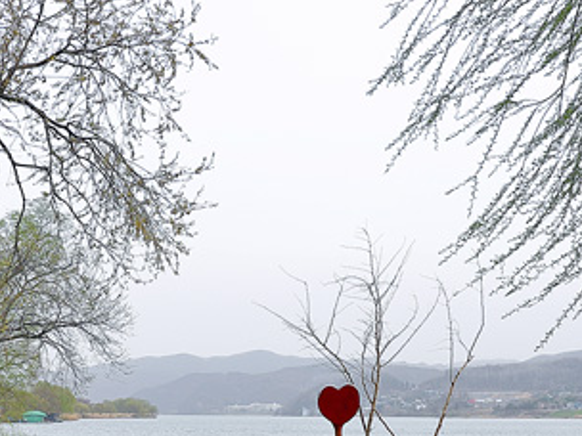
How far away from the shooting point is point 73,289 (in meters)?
28.4

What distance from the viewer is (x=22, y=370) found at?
36.8 meters

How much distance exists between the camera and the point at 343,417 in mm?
8485

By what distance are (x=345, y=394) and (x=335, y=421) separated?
229mm

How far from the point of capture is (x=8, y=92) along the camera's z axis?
22.9 ft

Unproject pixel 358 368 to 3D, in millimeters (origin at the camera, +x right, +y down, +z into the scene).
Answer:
(703, 1588, 11416)

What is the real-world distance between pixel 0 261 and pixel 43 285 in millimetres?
2462

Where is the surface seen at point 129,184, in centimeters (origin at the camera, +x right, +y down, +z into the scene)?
(-106, -22, 697)

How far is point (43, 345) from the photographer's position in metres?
29.6

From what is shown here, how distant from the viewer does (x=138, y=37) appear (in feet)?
22.7

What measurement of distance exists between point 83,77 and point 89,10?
44 cm

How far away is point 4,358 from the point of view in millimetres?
35625

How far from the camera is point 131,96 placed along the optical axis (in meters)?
7.02

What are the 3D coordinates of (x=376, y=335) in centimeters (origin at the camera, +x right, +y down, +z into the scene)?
(89, 125, 1152)

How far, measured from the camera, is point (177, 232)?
6987 mm
